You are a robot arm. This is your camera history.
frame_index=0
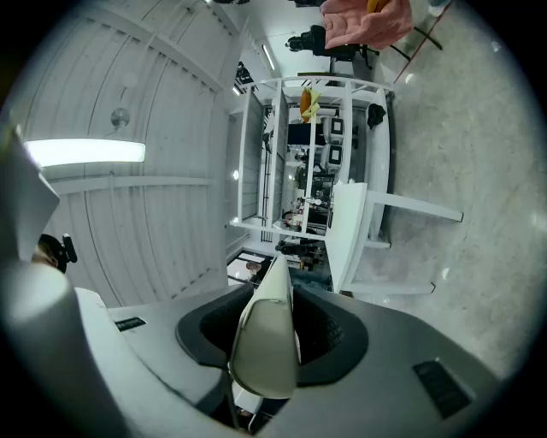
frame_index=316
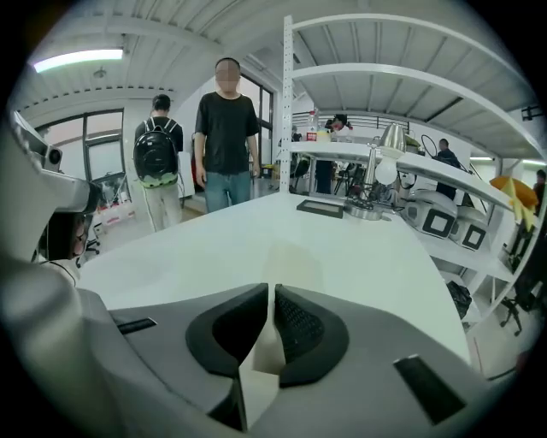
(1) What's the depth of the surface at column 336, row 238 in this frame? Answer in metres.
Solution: 0.26
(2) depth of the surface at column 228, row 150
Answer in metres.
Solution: 0.90
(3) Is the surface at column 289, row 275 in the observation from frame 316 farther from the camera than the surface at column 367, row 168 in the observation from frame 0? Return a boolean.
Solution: False
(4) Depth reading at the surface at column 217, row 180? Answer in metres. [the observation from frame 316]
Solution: 0.96
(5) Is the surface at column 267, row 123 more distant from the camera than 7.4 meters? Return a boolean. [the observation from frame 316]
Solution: False
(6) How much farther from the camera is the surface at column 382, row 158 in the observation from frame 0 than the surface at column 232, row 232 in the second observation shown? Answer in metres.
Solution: 0.82
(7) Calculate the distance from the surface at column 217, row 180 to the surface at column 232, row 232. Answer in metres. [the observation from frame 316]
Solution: 0.84
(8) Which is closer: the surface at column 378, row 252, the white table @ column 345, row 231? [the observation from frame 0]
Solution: white table @ column 345, row 231
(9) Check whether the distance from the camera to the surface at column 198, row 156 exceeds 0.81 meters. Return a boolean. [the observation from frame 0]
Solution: True
